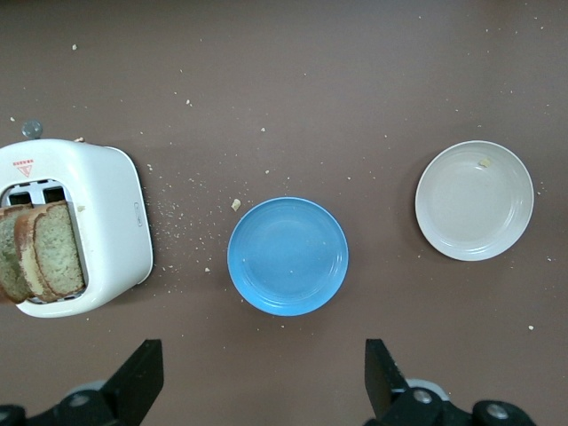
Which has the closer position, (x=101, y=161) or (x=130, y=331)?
(x=101, y=161)

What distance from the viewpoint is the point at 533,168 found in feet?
1.89

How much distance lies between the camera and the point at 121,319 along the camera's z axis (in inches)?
23.33

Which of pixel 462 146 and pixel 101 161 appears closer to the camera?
pixel 101 161

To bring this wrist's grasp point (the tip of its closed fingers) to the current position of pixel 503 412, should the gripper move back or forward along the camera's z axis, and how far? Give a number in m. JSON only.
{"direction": "back", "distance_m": 0.072}

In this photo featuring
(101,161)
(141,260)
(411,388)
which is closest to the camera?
(411,388)

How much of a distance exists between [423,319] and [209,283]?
1.237 ft

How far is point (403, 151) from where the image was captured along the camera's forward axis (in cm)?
57.0

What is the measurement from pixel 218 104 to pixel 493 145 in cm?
44.9

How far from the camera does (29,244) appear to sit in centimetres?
36.1

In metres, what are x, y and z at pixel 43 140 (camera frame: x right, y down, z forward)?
(-0.297, -0.093, 0.414)

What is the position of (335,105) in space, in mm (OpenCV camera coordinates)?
(80, -183, 563)

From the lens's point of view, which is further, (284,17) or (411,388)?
(284,17)

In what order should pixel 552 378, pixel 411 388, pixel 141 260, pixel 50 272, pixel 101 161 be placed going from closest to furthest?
pixel 411 388 < pixel 50 272 < pixel 101 161 < pixel 141 260 < pixel 552 378

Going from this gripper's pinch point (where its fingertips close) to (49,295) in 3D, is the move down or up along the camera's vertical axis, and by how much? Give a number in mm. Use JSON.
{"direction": "down", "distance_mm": 29}

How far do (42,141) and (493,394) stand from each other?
31.93 inches

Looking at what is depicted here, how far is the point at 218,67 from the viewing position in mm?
555

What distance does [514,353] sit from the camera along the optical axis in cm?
60.7

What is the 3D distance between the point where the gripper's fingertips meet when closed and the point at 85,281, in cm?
35.8

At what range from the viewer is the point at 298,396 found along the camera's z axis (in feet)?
2.00

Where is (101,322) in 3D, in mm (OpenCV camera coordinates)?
(-322, 184, 592)

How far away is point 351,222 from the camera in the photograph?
58.1cm

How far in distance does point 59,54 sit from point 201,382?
598mm

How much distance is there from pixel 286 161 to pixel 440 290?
34.7 cm

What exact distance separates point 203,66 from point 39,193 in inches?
12.07

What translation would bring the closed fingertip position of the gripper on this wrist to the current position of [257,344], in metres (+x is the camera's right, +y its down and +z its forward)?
(-0.041, 0.162, 0.436)

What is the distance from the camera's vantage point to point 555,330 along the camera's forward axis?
1.980 ft
